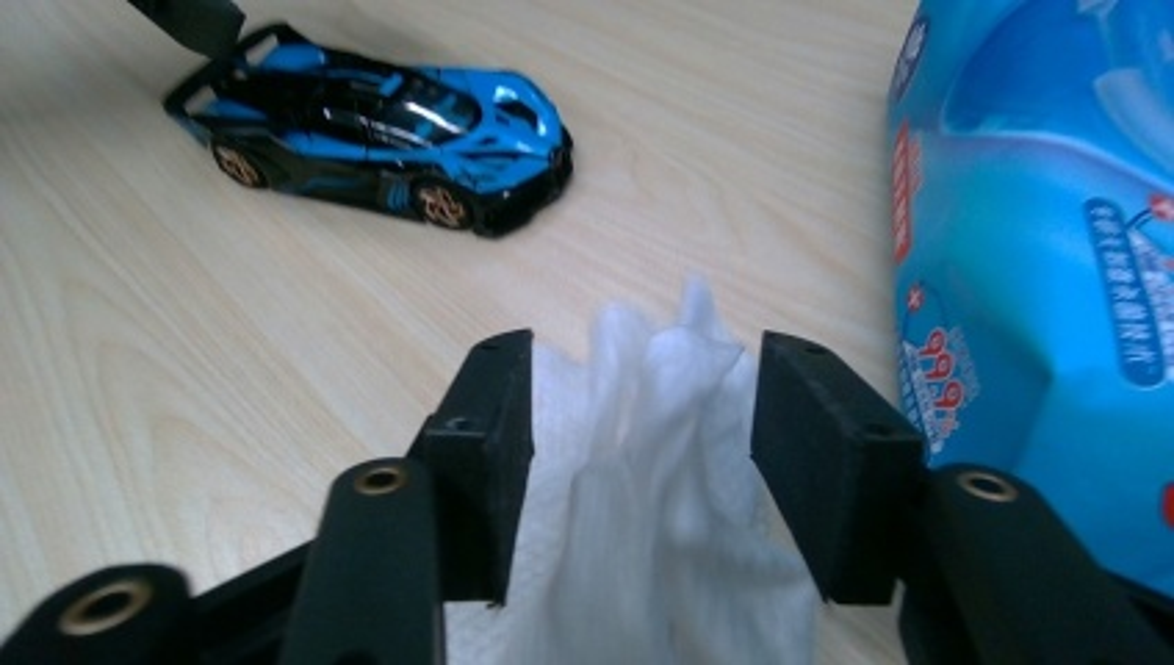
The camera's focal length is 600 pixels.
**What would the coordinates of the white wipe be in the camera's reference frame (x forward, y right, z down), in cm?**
(12.1, 1.4, 5.0)

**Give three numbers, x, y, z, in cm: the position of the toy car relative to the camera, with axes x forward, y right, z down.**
(21.0, -5.4, -6.5)

